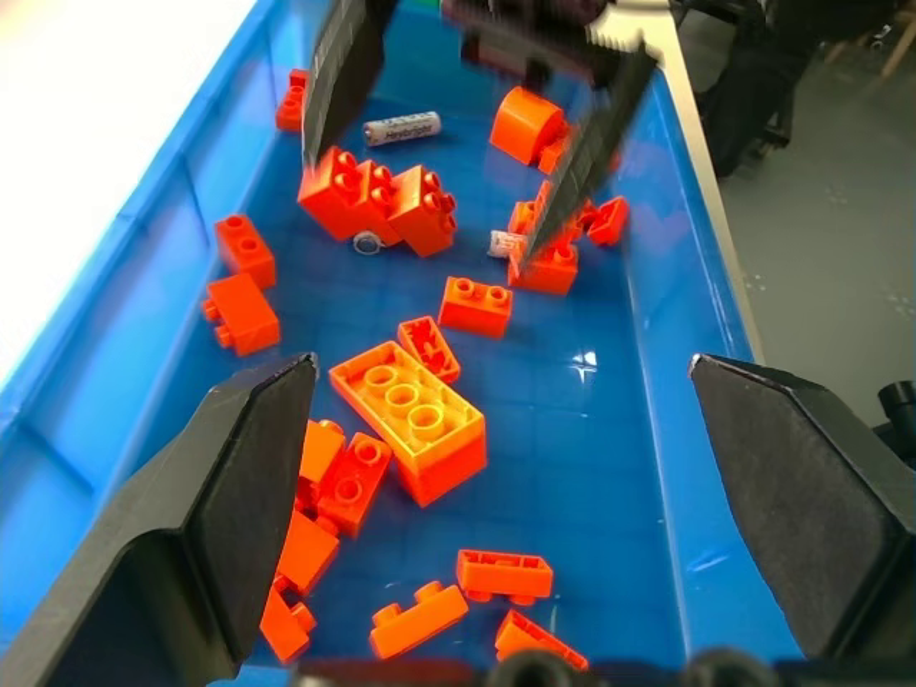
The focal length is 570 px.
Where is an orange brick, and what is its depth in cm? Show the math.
Location: (402, 630)
Edge pixels: (371, 643), (460, 594)
Span in pixels = √((460 − 371)² + (643 − 594)²) = 102 px
Physical span ≈ 3.2 cm
Depth = focal length × physical span ÷ span in pixels = 570 × 3.2 ÷ 102 = 17.9 cm
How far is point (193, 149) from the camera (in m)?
0.227
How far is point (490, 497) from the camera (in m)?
0.222
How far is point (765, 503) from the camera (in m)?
0.081
